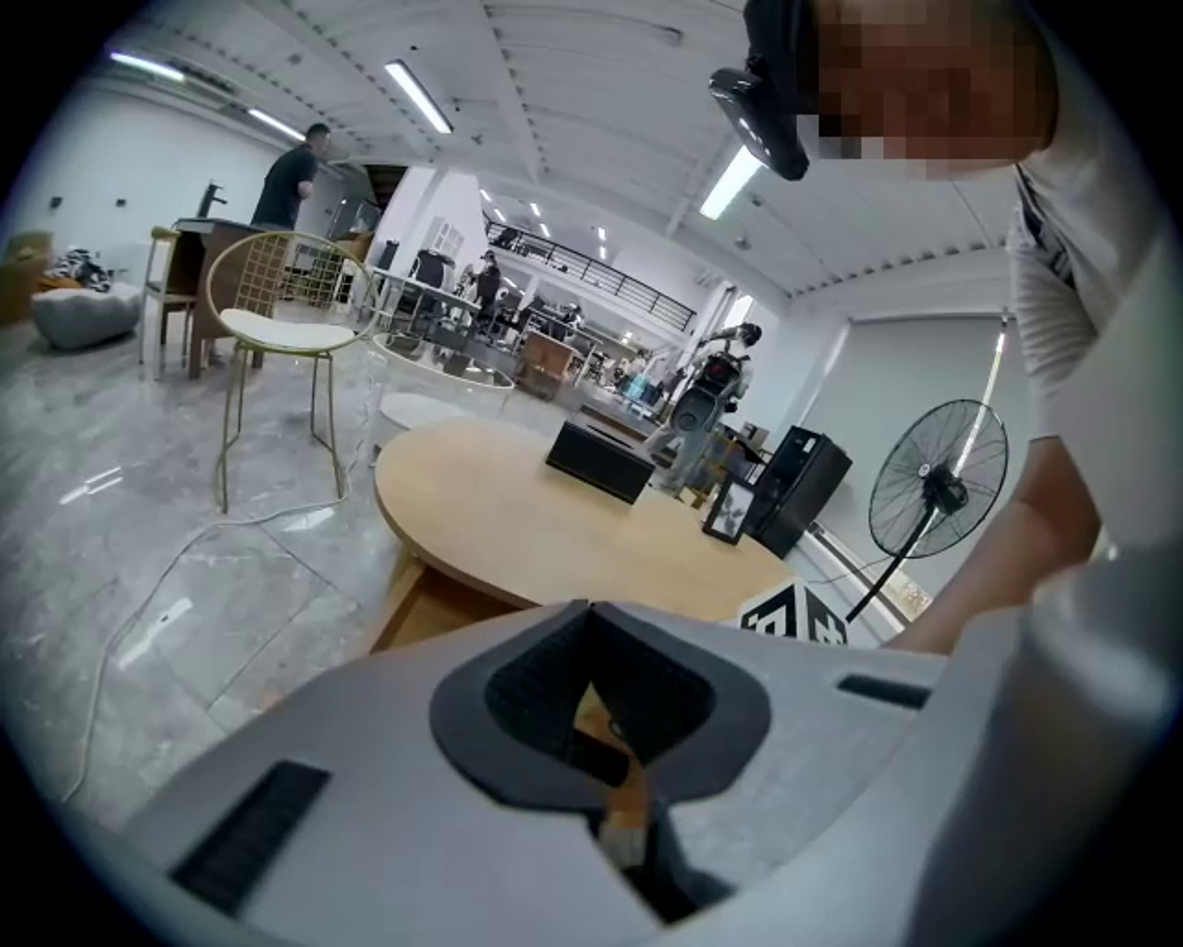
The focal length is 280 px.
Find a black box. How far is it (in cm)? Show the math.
Pixel: (603, 459)
Opposite edges: (555, 438), (648, 484)
Span in pixels = √((648 − 555)² + (484 − 438)²) = 104 px
Real span ≈ 20.9 cm
Distance = focal length × real span / span in pixels = 280 × 20.9 / 104 = 56.3 cm
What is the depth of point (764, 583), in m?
0.51
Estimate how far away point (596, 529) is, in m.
0.43
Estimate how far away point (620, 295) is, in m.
5.17
